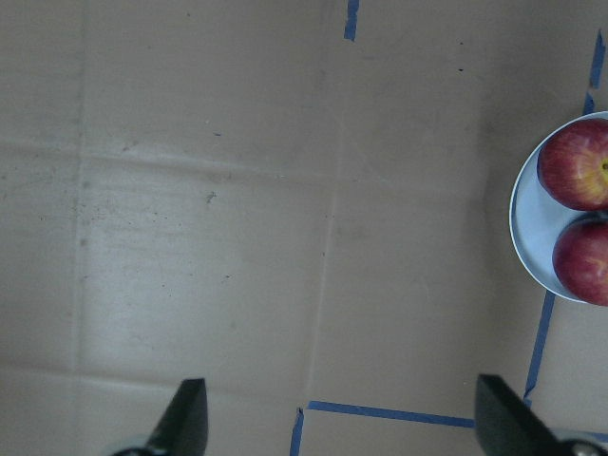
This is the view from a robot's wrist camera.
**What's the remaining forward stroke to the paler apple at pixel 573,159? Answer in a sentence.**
To be level with the paler apple at pixel 573,159, the gripper must still advance 8.3 in.

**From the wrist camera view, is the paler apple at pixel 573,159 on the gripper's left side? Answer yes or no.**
no

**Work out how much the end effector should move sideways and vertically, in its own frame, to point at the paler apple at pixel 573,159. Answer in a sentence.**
The in-plane displacement from the gripper axis to the paler apple at pixel 573,159 amounts to 8.1 in right and 3.6 in up.

